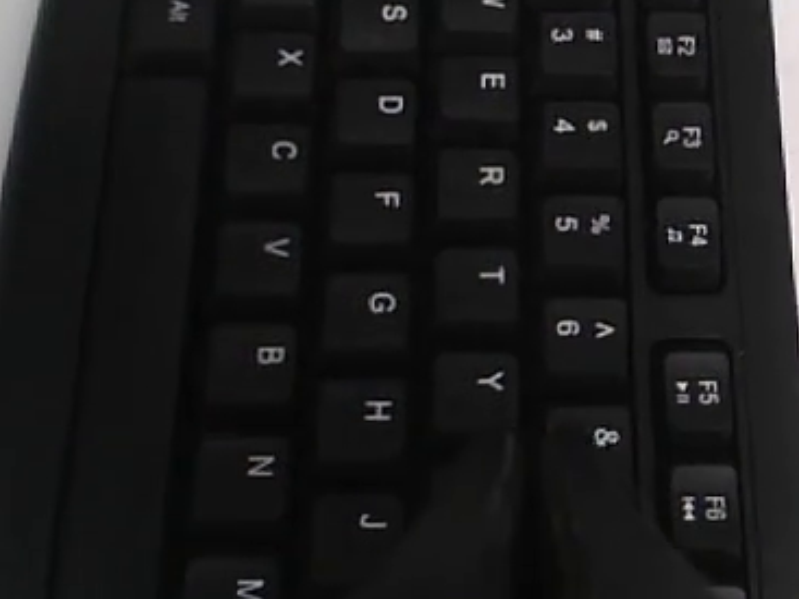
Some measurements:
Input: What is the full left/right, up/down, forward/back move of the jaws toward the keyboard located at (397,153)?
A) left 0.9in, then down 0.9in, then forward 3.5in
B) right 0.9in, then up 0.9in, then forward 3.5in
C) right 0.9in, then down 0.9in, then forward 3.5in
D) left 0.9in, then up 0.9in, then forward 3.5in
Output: D
